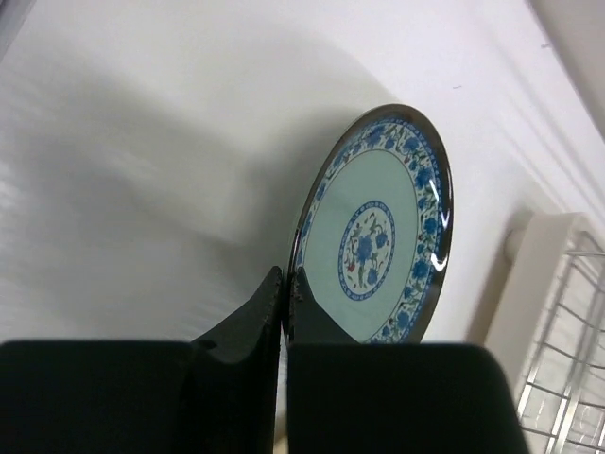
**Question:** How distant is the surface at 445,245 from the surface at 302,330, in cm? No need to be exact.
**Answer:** 16 cm.

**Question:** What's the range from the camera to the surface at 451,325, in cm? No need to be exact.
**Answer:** 28 cm.

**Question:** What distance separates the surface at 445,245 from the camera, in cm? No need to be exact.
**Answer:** 22 cm.

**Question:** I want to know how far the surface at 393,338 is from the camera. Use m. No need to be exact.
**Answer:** 0.20 m.

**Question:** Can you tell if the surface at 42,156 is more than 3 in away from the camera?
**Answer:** Yes.

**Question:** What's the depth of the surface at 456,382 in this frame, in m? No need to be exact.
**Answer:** 0.03 m.

